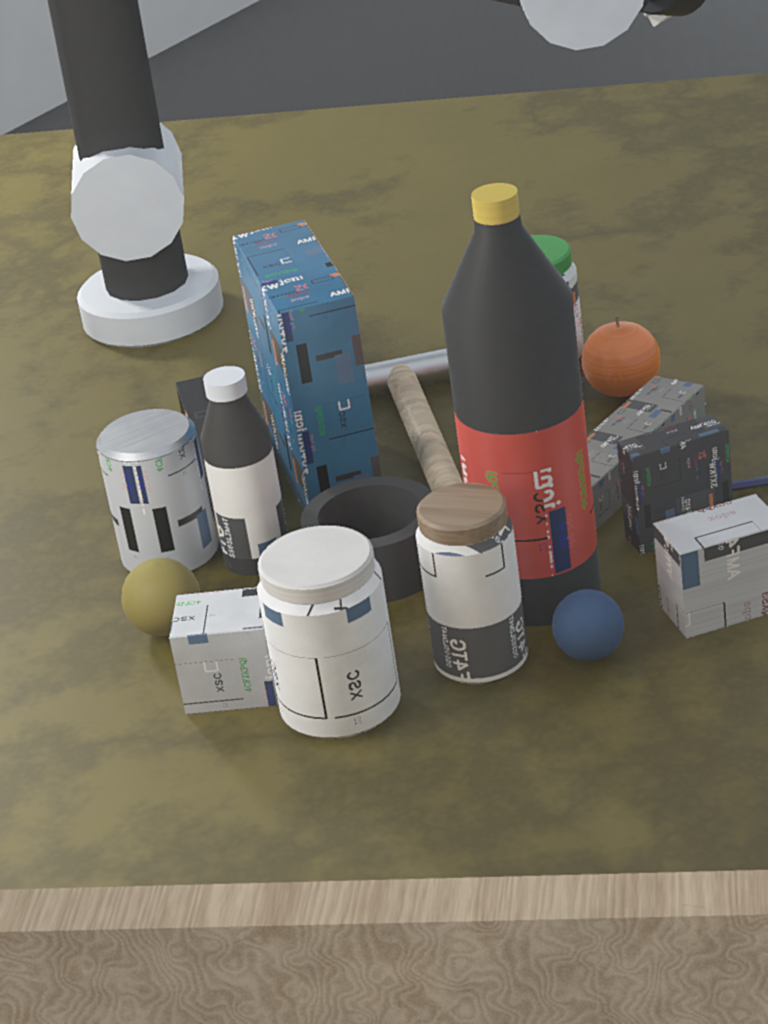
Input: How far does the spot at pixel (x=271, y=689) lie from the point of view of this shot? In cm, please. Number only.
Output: 159
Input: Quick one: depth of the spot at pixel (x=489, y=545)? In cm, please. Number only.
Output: 153
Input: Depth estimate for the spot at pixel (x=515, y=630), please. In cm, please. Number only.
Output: 157
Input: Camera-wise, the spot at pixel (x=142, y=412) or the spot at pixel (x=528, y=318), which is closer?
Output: spot at pixel (x=528, y=318)
